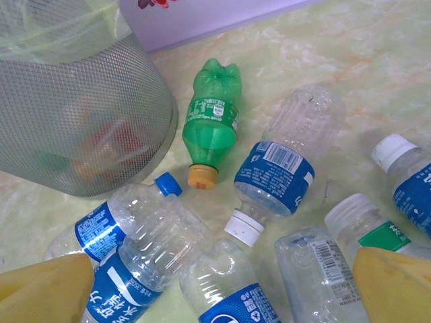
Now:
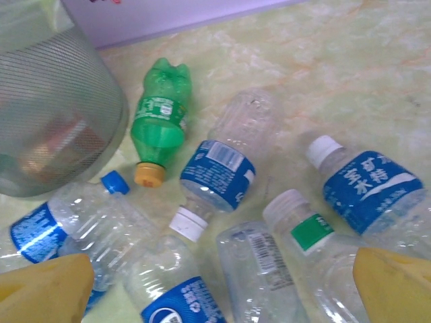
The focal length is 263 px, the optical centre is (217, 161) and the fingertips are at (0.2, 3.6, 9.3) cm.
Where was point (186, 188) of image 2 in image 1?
[240, 191]
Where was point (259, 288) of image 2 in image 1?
[326, 301]
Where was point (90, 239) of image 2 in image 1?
[147, 240]
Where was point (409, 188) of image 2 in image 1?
out of view
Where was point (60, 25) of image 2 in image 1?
[120, 33]
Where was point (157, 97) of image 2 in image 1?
[208, 98]
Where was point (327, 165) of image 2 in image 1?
[398, 167]
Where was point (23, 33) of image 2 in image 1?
[88, 43]
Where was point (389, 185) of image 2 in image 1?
out of view
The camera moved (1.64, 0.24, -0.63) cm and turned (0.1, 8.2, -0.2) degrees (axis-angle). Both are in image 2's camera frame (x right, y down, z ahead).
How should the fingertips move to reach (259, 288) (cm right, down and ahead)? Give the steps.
Same point in image 1: (326, 301)
Lens distortion: small
Without the rotation = (326, 301) rotated by (-0.1, -8.2, 0.2) degrees = (284, 295)
Shift in x = 284 - 259 = 25 px
Pixels from centre = 284 - 217 = 67 px
Depth = (focal length * move right - pixels from centre * move ahead) / shift = (263 * 1.64 - 67 * (-0.63)) / 25 = (431.32 - (-42.21)) / 25 = 473.53 / 25 = 18.9 cm
Right of the camera = (x - centre x) * depth / focal length = (259 - 217) * 18.9 / 263 = 3.0 cm
Down from the camera = (y - centre y) * depth / focal length = (288 - 161) * 18.9 / 263 = 9.1 cm
Offset = (right, down, depth) - fingertips = (3.0, 9.1, 18.9) - (0.2, 3.6, 9.3) = (2.8, 5.5, 9.6) cm
Would closing now pinch that exact spot? no
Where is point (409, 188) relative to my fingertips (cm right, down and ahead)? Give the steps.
Same point in image 1: out of view, so can't triangulate
Estimated depth ~ 18.8 cm
Right of the camera ~ 13.9 cm
Down from the camera ~ 1.9 cm
Offset = (right, down, depth) - fingertips = (13.9, 1.9, 18.8) - (0.2, 3.6, 9.3) = (13.7, -1.7, 9.5) cm
Would closing now pinch that exact spot? no
